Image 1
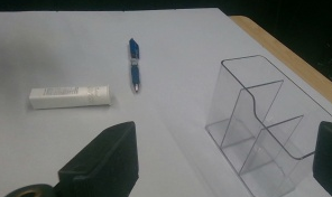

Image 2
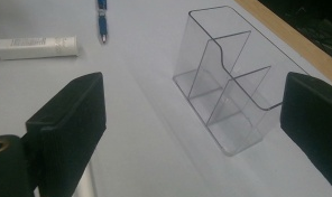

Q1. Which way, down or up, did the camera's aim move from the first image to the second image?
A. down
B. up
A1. A.

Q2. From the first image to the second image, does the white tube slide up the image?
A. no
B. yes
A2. B.

